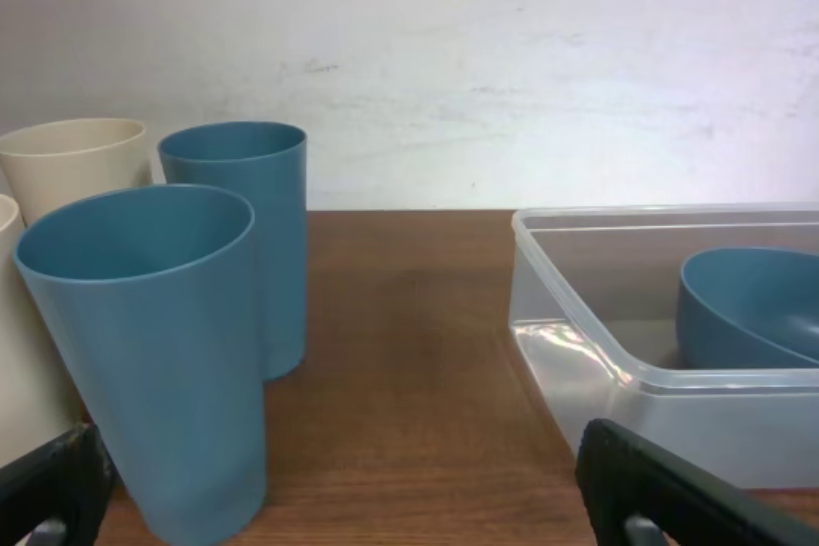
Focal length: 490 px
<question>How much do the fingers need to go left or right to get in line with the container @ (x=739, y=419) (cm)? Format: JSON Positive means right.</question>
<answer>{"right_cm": 18.7}</answer>
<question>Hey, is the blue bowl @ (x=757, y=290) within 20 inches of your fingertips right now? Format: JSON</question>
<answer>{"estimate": true}</answer>
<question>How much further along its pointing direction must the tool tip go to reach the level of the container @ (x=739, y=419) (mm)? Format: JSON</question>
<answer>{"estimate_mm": 108}</answer>
